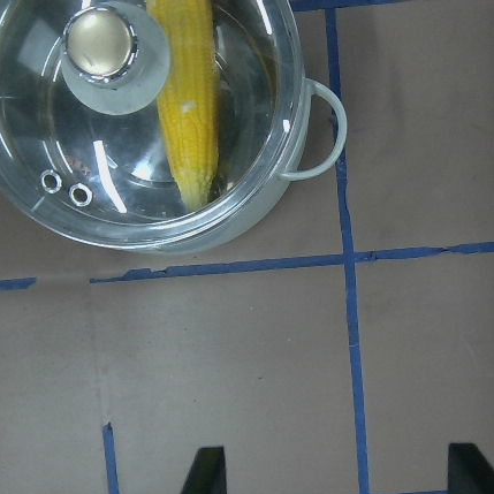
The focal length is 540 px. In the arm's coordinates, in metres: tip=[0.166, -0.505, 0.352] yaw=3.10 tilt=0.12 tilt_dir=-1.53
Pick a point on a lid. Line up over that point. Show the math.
Lid: pixel (29, 139)
Spot straight below the gripper: (314, 339)
Offset right in the picture: about -0.212 m
Offset up in the picture: about 0.168 m
Picture right, in the arm's axes = (cos(yaw), sin(yaw)) = (cos(3.10), sin(3.10)) = (-0.999, 0.042)
Picture up, in the arm's axes = (-sin(yaw), cos(yaw)) = (-0.042, -0.999)
Move = offset right * picture right + offset up * picture up = -0.212 * (-0.999, 0.042) + 0.168 * (-0.042, -0.999) = (0.205, -0.177) m
Goal = tip + move = (0.166, -0.505) + (0.205, -0.177) = (0.371, -0.682) m
Length of the move = sqrt(0.205^2 + (-0.177)^2) = 0.271 m
Lined up before moving (within 0.02 m)? 0.271 >= 0.02, so no
